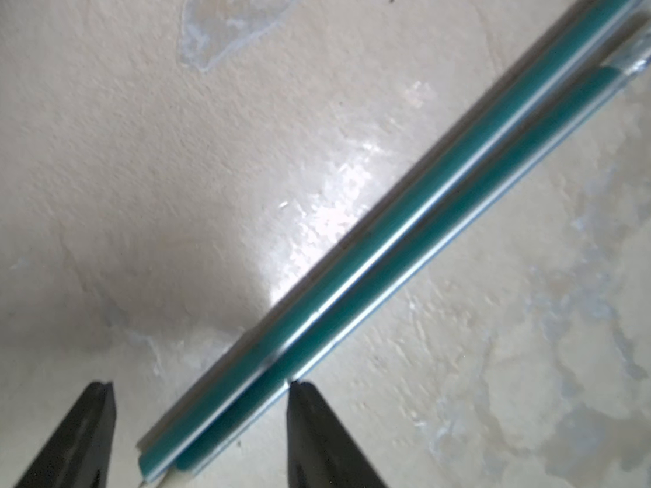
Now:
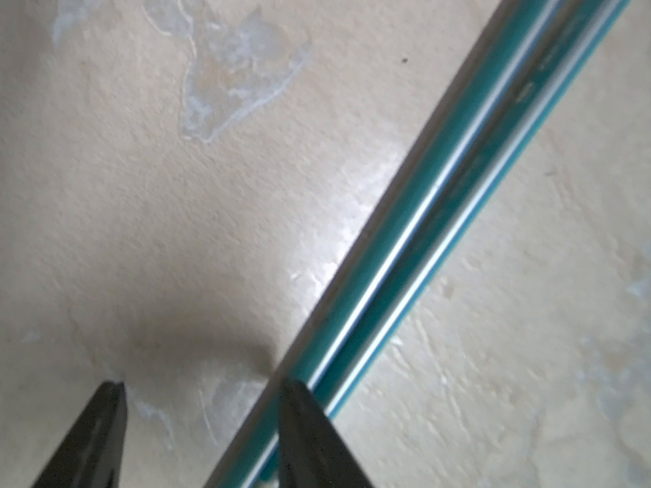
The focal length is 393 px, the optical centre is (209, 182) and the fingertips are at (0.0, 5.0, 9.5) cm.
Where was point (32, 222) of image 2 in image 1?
[26, 146]
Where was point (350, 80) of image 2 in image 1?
[341, 16]
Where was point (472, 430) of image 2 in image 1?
[434, 352]
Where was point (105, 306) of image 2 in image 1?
[98, 233]
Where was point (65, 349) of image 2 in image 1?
[56, 276]
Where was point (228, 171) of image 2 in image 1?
[223, 101]
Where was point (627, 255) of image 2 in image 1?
[573, 193]
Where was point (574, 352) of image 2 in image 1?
[524, 280]
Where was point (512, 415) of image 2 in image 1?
[469, 338]
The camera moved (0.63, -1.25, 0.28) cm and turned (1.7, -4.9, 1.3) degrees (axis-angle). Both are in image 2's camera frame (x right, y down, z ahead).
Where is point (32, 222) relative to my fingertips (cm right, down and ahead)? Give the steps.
In image 1: (26, 146)
Lens distortion: small, but non-square pixels can throw off triangulation
Depth by eye ≈ 8.8 cm
Right of the camera = (x − centre x) × depth / focal length = (32 − 209) × 8.8 / 393 = -4.0 cm
Down from the camera = (y − centre y) × depth / focal length = (222 − 182) × 8.8 / 393 = 0.9 cm
Offset = (right, down, depth) − fingertips = (-4.0, 0.9, 8.8) − (0.0, 5.0, 9.5) = (-4.0, -4.1, -0.7) cm
Would closing now pinch that exact spot? no
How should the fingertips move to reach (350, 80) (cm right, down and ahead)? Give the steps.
In image 1: (341, 16)
Lens distortion: small, but non-square pixels can throw off triangulation
Depth by eye ≈ 8.4 cm
Right of the camera = (x − centre x) × depth / focal length = (350 − 209) × 8.4 / 393 = 3.0 cm
Down from the camera = (y − centre y) × depth / focal length = (80 − 182) × 8.4 / 393 = -2.2 cm
Offset = (right, down, depth) − fingertips = (3.0, -2.2, 8.4) − (0.0, 5.0, 9.5) = (3.0, -7.2, -1.1) cm
Would closing now pinch that exact spot? no
